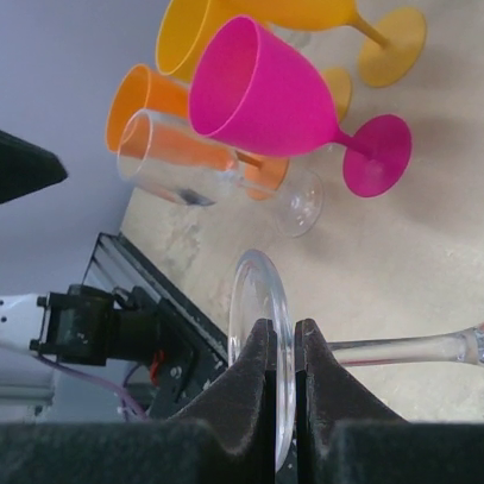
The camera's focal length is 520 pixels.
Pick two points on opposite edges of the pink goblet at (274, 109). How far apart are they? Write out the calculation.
True size ≈ 18.4 cm
Opposite edges: (199, 59), (390, 187)
Size in pixels = √((390 − 199)² + (187 − 59)²) = 230 px
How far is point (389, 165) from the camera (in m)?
0.439
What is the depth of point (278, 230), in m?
0.535
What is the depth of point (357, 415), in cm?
7.8
